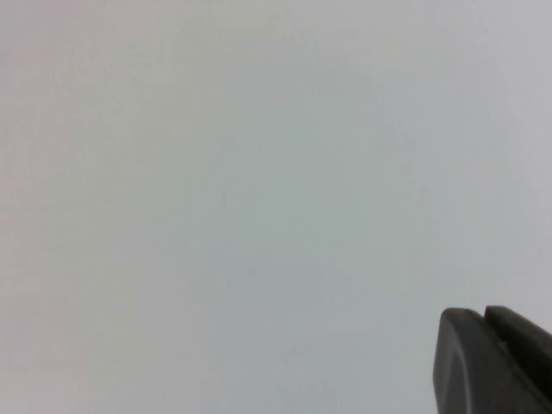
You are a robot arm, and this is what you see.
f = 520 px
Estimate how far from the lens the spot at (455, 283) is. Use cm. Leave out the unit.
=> 54.1
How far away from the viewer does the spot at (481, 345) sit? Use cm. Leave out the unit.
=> 9.4
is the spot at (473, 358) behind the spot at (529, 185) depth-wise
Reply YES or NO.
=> NO
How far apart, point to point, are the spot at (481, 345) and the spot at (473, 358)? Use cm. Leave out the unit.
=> 0.5
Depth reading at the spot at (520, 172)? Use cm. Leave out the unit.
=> 52.8
